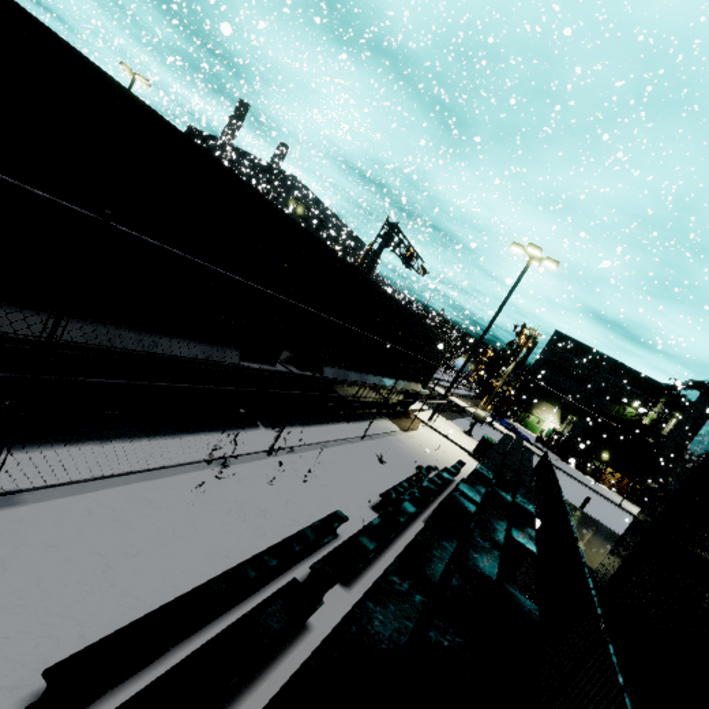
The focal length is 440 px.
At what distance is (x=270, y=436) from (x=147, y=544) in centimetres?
466

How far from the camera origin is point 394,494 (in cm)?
958

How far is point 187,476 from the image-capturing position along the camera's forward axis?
657 cm

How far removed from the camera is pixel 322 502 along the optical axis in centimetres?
821

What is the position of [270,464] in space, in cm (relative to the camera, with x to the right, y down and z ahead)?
(-168, 223, 853)

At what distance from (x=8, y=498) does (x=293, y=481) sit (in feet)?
15.5

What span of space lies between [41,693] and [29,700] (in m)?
0.09

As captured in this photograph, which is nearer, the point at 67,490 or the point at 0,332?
the point at 0,332

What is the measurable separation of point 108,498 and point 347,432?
8347 millimetres

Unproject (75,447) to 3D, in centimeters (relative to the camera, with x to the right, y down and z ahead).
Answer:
(-362, 124, 550)

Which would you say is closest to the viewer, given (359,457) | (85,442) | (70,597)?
(70,597)

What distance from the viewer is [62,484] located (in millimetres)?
4832

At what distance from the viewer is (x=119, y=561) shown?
444 centimetres

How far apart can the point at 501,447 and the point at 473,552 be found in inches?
268

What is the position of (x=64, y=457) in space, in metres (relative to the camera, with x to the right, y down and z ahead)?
(-3.60, 1.30, 5.25)

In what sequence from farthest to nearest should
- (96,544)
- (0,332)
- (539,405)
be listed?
(539,405) → (96,544) → (0,332)

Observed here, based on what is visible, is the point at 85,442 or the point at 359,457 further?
the point at 359,457

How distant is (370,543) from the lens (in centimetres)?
622

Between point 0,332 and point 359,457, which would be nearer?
point 0,332

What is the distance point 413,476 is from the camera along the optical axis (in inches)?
456

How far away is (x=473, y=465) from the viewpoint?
1940 centimetres

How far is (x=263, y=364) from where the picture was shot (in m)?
8.67

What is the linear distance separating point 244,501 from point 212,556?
1.57 m
